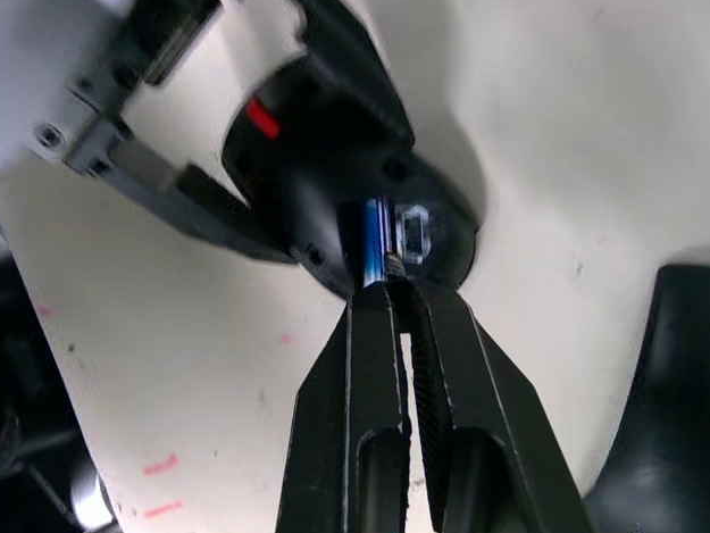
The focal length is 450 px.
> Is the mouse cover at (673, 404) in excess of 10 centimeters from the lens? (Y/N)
Y.
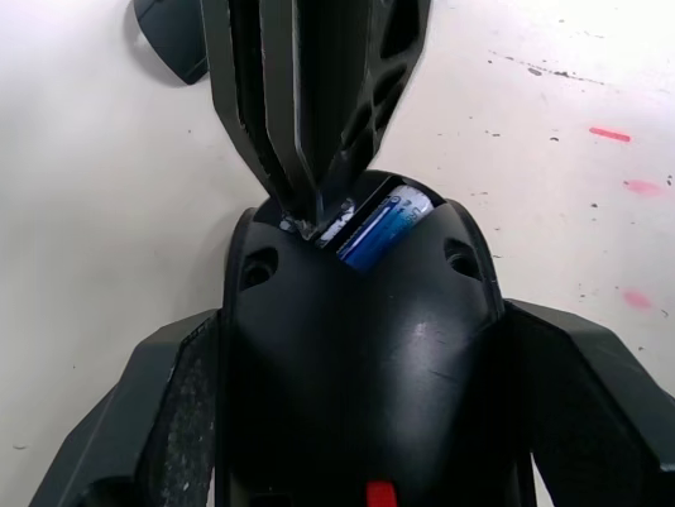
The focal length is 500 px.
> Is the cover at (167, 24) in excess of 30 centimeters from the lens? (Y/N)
N.
